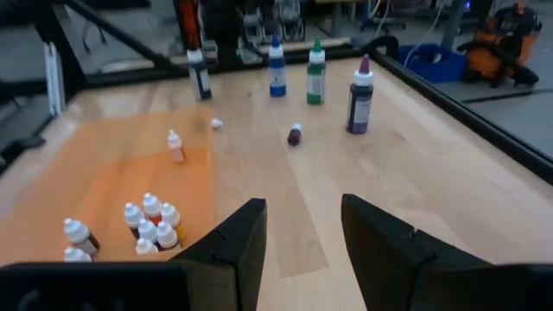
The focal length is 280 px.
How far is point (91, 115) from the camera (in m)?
0.544
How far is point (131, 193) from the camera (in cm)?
35.7
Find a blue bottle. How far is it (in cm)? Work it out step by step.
Pixel: (277, 86)
Edges: (275, 35), (278, 96)
Span in pixels = √((278 - 275)² + (96 - 35)²) = 61 px
Actual span ≈ 11.2 cm
Distance = focal length × actual span / span in pixels = 280 × 11.2 / 61 = 51.4 cm
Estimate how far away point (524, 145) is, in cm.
37.6
